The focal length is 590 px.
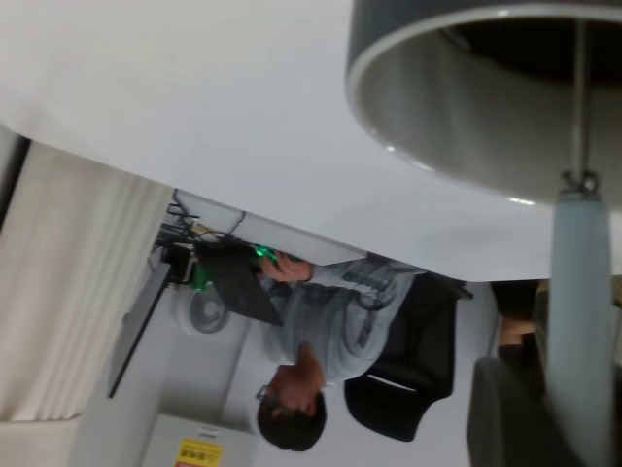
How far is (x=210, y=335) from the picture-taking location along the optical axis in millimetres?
2989

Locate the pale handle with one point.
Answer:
(581, 292)

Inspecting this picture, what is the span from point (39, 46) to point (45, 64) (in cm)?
3.2

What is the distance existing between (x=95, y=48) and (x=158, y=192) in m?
0.426

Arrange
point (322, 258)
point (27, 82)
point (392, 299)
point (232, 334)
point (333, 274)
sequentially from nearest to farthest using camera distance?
point (27, 82) < point (322, 258) < point (333, 274) < point (392, 299) < point (232, 334)

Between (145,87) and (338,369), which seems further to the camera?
(338,369)

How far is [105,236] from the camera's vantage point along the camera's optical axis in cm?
73.9

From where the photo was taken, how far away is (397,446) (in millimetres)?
2947

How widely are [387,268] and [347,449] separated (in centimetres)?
151.5

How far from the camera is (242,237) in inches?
59.32

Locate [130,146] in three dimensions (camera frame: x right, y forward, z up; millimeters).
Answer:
(-172, 581, 91)

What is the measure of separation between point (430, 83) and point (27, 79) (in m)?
0.422

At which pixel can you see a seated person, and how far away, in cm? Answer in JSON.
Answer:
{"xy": [311, 370], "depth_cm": 191.2}

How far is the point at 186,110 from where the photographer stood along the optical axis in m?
0.434

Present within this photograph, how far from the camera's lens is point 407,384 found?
2246mm

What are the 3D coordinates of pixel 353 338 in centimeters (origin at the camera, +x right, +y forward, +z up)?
(14.8, 187.5, -31.5)

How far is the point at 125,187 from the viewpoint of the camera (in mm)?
741

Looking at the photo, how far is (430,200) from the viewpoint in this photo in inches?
19.02

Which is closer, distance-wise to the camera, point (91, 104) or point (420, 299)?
point (91, 104)
